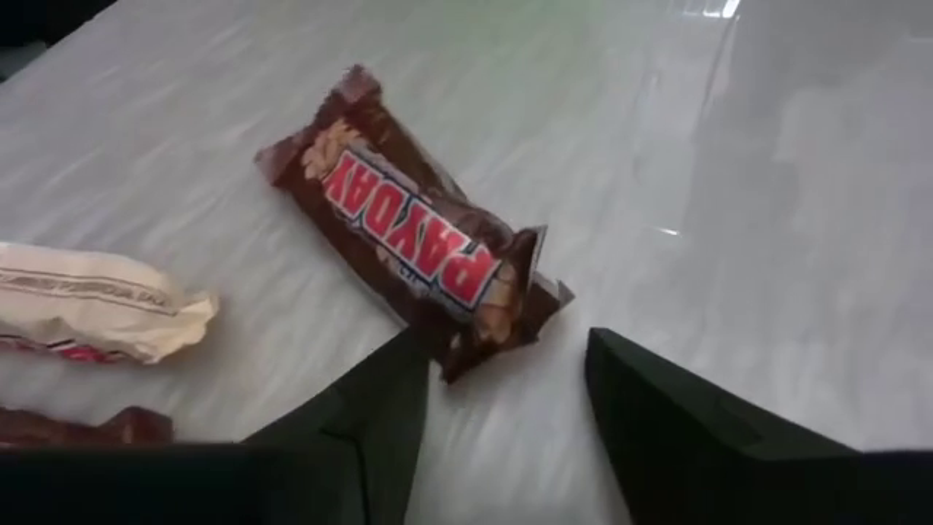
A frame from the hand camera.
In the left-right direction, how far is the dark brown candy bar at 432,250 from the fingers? Left: 0.018 m
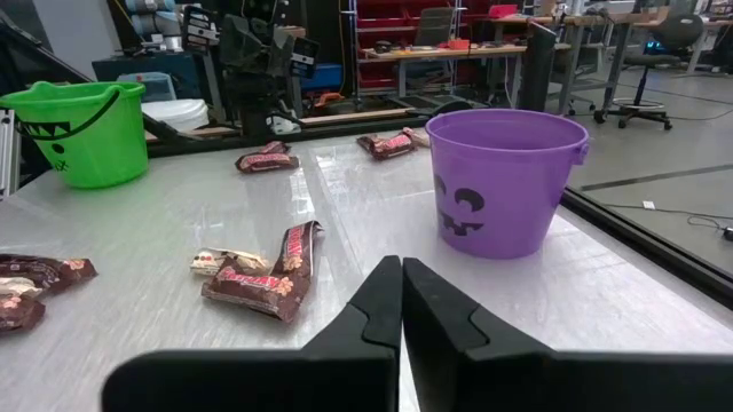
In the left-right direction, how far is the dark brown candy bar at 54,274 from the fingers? Left: 0.296 m
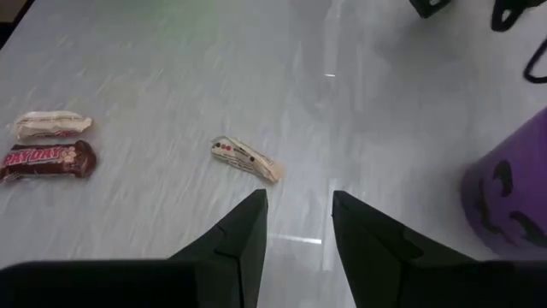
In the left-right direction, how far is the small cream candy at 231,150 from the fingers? Left: 0.054 m
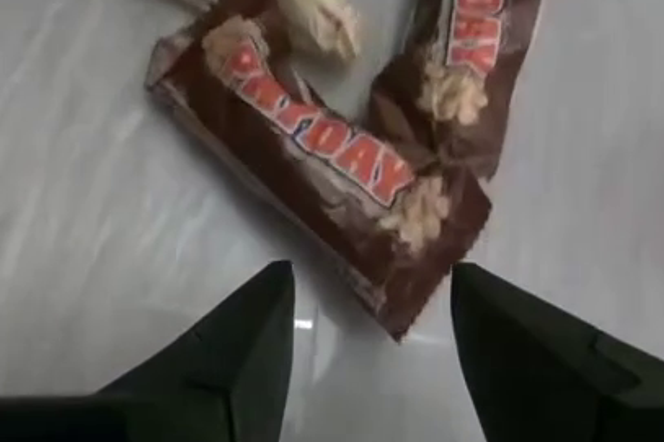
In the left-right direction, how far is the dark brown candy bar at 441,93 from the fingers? Right: 0.021 m
